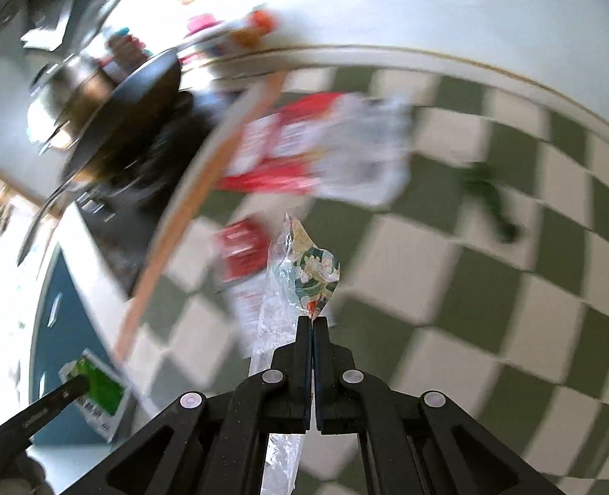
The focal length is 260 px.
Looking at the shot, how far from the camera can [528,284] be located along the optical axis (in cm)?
17.5

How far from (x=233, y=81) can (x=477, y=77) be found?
444 mm

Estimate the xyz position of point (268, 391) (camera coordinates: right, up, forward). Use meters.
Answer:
(-0.011, -0.043, 0.070)

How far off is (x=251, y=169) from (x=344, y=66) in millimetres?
226

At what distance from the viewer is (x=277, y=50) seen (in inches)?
13.89

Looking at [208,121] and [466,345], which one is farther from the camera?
[208,121]

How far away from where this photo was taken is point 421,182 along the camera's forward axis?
0.242 m

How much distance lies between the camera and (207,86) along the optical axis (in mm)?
491

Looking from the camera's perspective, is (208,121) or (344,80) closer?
(344,80)

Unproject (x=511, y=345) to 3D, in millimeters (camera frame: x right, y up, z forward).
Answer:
(181, -84, 166)

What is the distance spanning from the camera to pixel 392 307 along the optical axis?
0.215 meters

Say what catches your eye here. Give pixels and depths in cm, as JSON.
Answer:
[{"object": "green vegetable", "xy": [490, 200], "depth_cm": 21.0}]

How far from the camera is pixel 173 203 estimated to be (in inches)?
14.31

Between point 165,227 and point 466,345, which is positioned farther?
point 165,227

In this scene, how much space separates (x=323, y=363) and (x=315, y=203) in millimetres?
209

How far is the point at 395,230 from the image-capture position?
23.6 centimetres

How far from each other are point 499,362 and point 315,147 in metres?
0.302

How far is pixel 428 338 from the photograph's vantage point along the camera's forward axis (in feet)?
0.646
